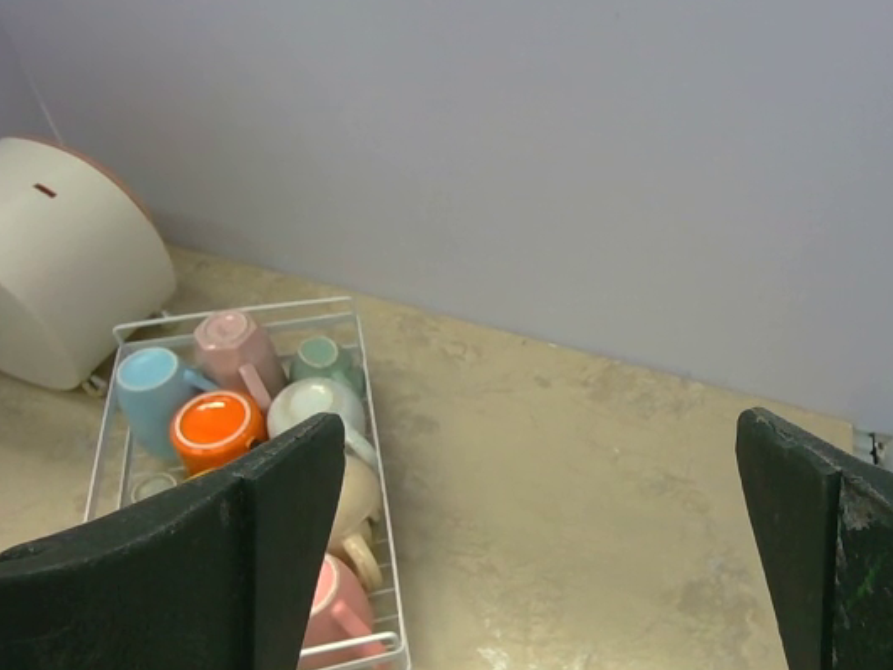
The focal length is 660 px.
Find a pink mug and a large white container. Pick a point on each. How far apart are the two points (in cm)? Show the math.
Pink mug: at (236, 350), depth ~ 67.9 cm
Large white container: at (83, 261), depth ~ 70.0 cm
Gap across the image ~ 20.1 cm
Depth gap = 70.0 - 67.9 = 2.1 cm
Straight-line distance = sqrt(gap across the image**2 + depth gap**2) = sqrt(20.1**2 + 2.1**2) = 20.2 cm
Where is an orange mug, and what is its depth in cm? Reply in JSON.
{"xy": [217, 426], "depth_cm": 64.0}
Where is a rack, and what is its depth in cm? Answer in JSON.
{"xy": [120, 463], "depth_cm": 75.0}
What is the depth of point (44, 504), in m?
0.71
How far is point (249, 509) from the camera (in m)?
0.10
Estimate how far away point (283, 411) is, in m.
0.66
